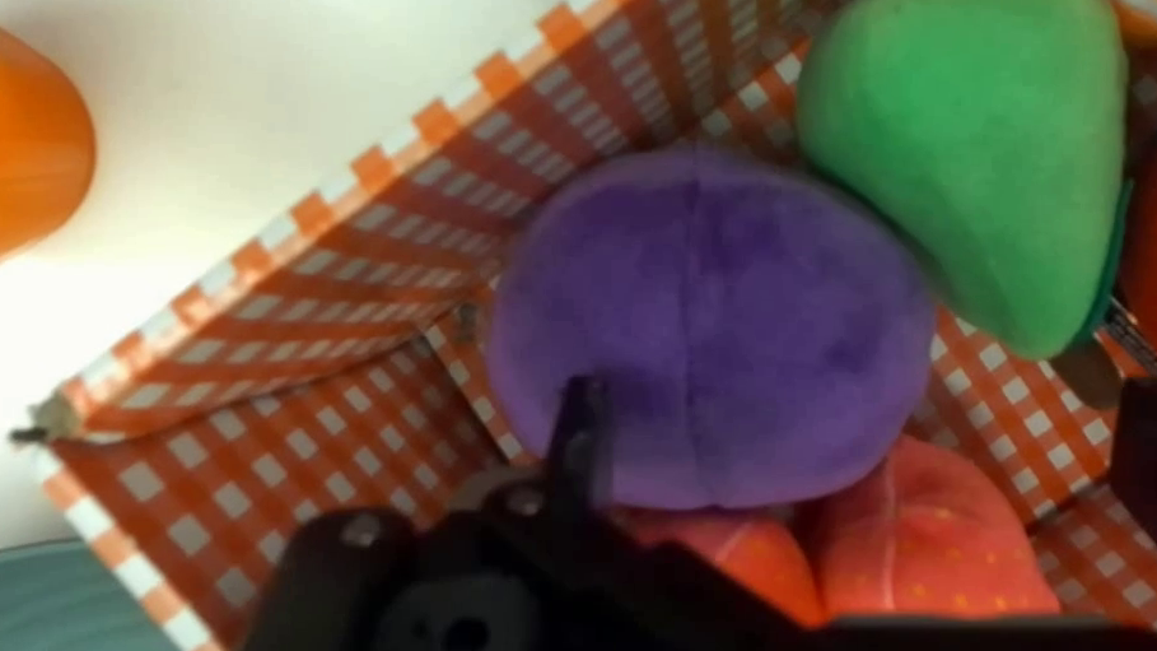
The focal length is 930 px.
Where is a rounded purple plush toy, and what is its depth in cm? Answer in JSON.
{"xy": [705, 283], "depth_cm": 16.3}
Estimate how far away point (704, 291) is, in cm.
16.2
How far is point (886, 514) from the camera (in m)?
0.192
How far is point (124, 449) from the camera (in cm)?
14.2
